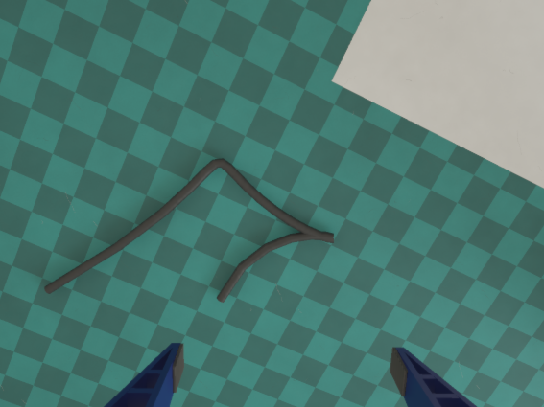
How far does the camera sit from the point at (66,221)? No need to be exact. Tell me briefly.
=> 11 inches.
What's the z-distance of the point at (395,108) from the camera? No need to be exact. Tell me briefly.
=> Estimated at 11 inches.
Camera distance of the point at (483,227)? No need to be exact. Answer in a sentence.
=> It's about 11 inches away.
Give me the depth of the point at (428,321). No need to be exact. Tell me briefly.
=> Around 12 inches.
